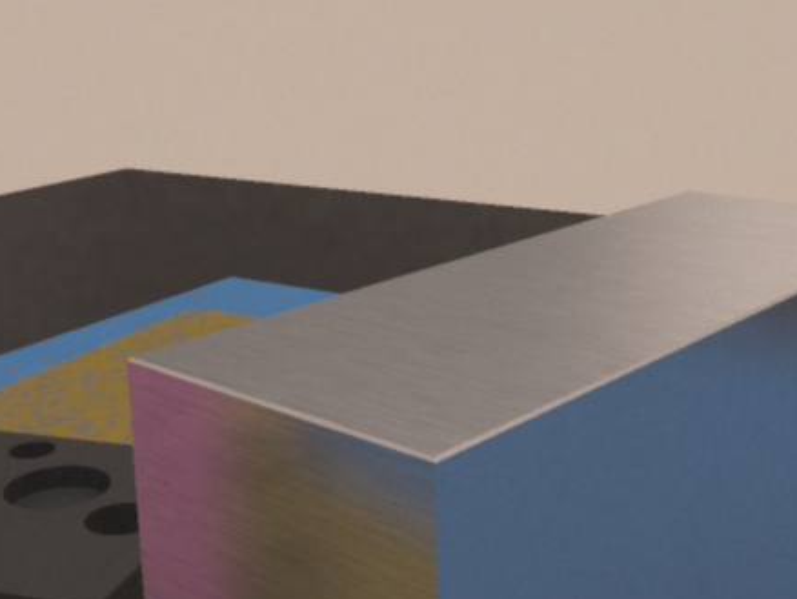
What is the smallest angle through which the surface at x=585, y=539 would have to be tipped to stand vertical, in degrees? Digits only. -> 0
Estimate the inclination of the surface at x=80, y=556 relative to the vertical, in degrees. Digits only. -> 90
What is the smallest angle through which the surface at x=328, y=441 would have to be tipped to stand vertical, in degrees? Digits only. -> 0
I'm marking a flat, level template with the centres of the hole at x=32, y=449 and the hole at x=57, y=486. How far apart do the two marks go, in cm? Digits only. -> 4.3
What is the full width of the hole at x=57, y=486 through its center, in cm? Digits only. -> 4.1
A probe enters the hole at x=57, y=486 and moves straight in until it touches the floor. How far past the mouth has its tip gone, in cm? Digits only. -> 0.9
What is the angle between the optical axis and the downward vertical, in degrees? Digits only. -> 75
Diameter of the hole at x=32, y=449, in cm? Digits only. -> 2.0
